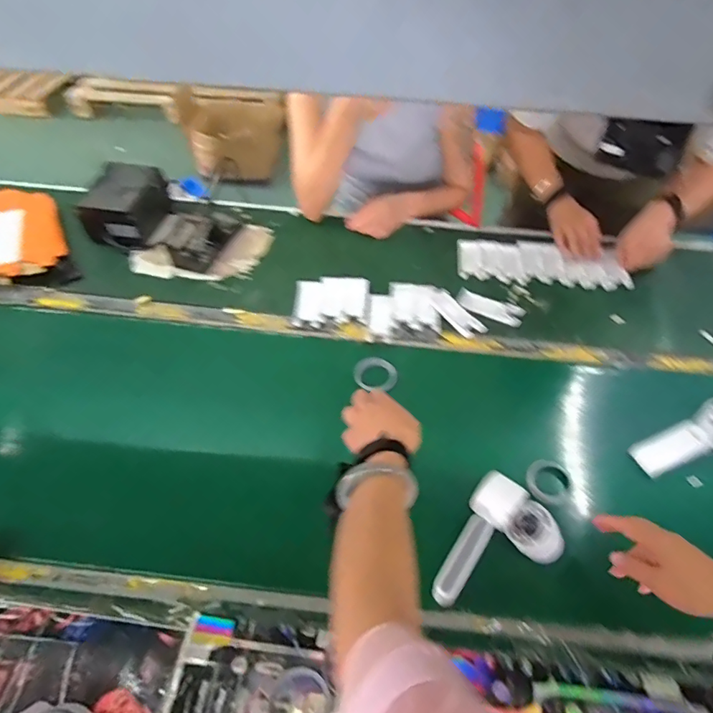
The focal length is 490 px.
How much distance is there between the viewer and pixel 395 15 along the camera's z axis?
12.6cm

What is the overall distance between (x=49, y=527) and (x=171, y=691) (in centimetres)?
24.4

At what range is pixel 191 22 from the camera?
0.443 ft

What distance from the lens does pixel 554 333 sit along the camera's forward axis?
80.9 centimetres

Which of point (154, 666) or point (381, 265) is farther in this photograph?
point (381, 265)

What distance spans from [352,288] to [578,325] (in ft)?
1.280

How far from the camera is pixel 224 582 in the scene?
0.559 m

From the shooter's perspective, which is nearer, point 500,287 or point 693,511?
point 693,511

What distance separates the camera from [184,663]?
496mm

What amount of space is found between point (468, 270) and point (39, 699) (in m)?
0.826

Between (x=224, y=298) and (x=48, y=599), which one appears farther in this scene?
(x=224, y=298)

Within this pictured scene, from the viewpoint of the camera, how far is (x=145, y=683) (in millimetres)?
485

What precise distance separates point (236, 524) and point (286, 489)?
0.243 feet

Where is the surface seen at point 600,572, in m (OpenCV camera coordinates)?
(0.302, 0.268, 0.590)

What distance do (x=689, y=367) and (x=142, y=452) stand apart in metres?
0.817

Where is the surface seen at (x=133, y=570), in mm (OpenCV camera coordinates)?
(-250, 241, 556)

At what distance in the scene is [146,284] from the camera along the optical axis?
2.868 feet

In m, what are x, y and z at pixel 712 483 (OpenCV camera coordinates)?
(0.484, 0.172, 0.644)

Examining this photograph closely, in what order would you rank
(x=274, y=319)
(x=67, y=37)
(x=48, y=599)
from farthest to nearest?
(x=274, y=319), (x=48, y=599), (x=67, y=37)

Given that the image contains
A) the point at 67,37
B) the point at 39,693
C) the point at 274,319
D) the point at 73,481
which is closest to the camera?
the point at 67,37

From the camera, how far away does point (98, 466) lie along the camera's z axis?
622 mm

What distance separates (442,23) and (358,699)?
31.1 centimetres

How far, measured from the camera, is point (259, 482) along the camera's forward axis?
62.9cm
